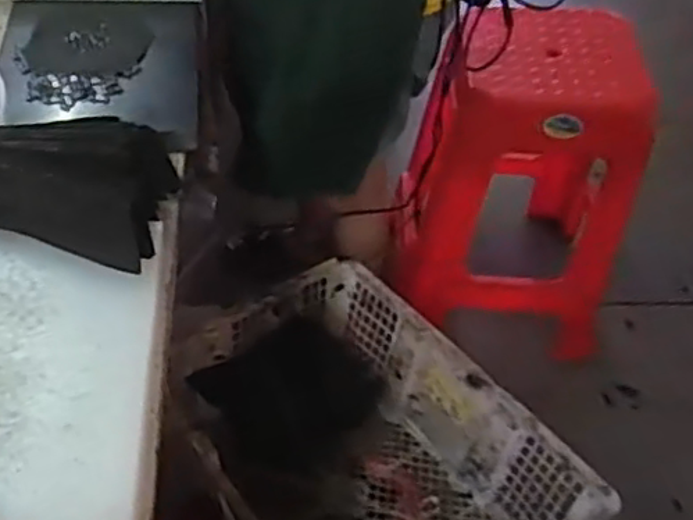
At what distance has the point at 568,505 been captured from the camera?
93.6 centimetres

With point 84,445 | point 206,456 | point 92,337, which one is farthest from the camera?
point 206,456

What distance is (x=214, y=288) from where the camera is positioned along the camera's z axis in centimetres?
160.9

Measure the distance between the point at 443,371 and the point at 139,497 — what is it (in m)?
0.558

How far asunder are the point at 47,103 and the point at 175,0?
9.24 inches

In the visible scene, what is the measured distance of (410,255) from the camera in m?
1.523

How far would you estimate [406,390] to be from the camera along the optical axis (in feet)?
3.620

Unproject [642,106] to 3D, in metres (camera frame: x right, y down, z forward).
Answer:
(0.447, -0.232, 1.315)

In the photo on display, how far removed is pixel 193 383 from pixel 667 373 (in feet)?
3.421

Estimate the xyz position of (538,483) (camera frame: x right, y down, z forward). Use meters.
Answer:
(0.223, 0.267, 0.964)

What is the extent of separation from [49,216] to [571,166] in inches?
47.99

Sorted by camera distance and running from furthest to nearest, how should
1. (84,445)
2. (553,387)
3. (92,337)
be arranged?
(553,387) → (92,337) → (84,445)

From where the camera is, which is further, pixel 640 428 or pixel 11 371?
pixel 640 428

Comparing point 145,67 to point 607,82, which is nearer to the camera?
point 145,67

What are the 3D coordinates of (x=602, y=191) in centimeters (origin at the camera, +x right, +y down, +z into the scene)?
(43.1, -11.4, 145.2)

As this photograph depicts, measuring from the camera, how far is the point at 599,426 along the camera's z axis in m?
1.551

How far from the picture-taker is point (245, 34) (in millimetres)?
1001

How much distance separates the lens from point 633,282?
1.773 metres

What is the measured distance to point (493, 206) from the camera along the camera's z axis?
74.61 inches

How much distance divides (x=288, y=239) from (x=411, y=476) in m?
0.731

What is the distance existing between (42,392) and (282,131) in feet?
1.825

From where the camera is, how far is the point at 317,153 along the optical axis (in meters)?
1.061

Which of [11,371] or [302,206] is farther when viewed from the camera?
[302,206]
